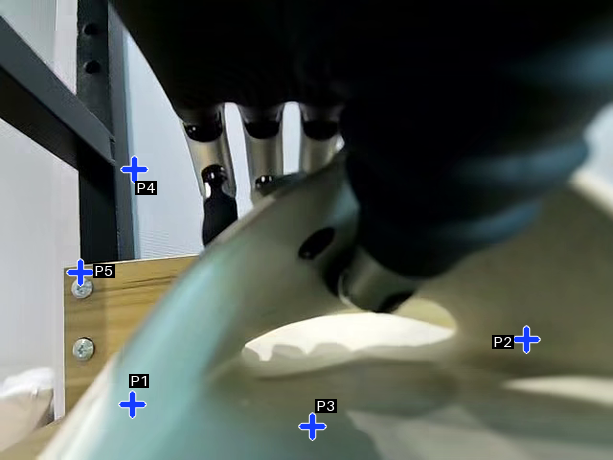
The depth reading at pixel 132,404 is 7.8 cm.
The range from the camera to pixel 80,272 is 13.5 cm.
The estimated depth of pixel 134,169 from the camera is 16.7 cm.
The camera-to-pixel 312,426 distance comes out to 8.8 cm.
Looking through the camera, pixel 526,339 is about 11.0 cm away.
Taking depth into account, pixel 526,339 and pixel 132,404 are 13.1 cm apart.
